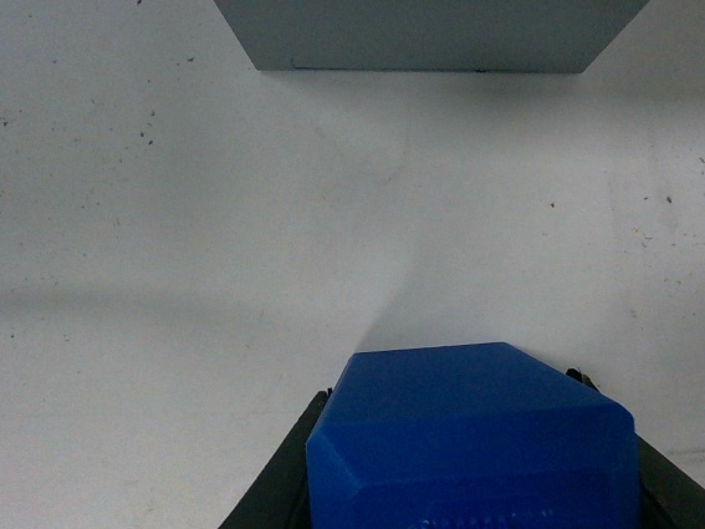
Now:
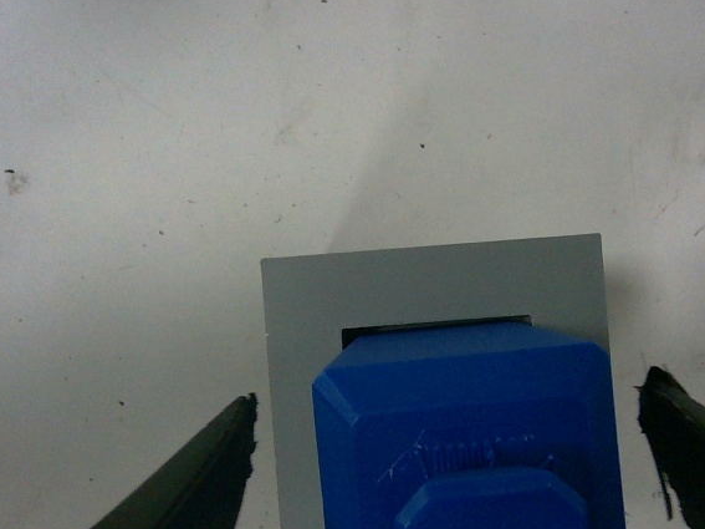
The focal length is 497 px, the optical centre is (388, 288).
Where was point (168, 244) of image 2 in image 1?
out of view
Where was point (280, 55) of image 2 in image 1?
out of view
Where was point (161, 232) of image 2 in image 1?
out of view
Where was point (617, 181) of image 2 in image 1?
out of view
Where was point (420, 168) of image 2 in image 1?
out of view
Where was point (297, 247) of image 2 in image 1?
out of view
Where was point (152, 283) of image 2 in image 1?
out of view
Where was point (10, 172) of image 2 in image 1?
out of view
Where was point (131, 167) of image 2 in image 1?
out of view
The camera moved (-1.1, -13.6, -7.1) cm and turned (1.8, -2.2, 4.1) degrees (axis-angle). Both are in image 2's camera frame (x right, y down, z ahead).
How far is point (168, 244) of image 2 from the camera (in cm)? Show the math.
Same point in image 1: out of view, so can't triangulate
Estimated depth ≈ 21.1 cm
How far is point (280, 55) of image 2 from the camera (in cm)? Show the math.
Same point in image 1: out of view, so can't triangulate
Estimated depth ≈ 21.2 cm
